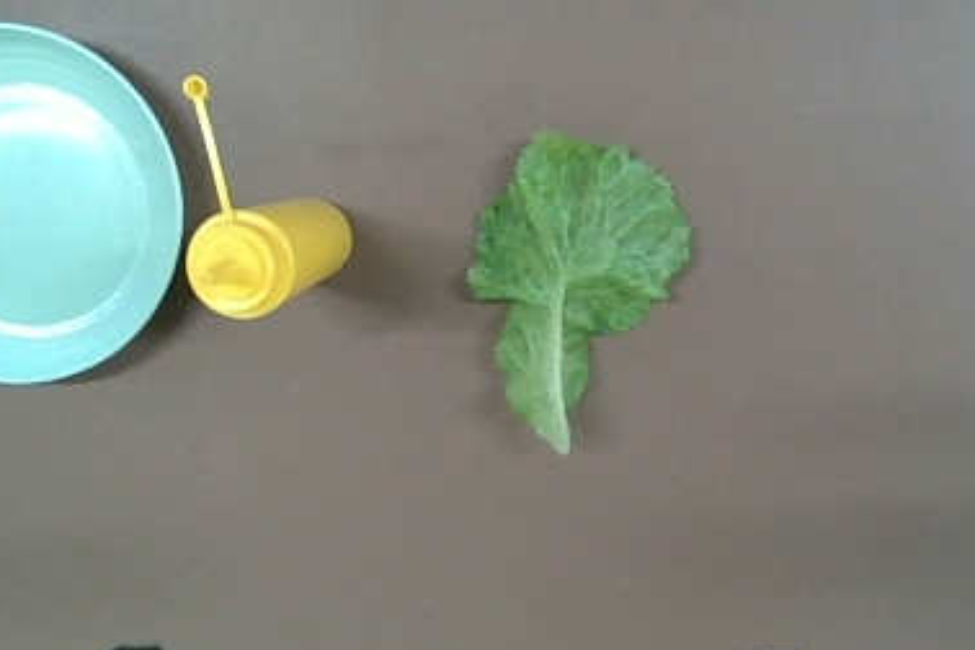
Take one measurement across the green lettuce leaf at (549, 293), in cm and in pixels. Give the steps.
Real span ≈ 14.1 cm
Edge pixels: (501, 370), (637, 157)
Span in the image = √((637 - 501)² + (370 - 157)²) = 253 px
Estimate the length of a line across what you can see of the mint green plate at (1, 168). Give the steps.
Real span ≈ 19.9 cm
Edge pixels: (5, 24), (5, 383)
Span in the image = 383 - 24 = 359 px
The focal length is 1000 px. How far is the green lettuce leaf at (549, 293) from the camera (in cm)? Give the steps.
Distance from the camera = focal length × real span / span in the image = 1000 × 14.1 / 253 = 55.7 cm
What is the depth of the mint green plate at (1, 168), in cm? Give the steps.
Distance from the camera = focal length × real span / span in the image = 1000 × 19.9 / 359 = 55.4 cm
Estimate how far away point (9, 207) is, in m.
0.568
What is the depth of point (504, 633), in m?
0.606
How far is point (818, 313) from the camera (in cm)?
57.4
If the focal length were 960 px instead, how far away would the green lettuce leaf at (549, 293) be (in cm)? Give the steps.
Distance from the camera = focal length × real span / span in the image = 960 × 14.1 / 253 = 53.5 cm
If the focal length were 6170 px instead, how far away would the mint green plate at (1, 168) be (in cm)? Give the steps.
Distance from the camera = focal length × real span / span in the image = 6170 × 19.9 / 359 = 342.0 cm
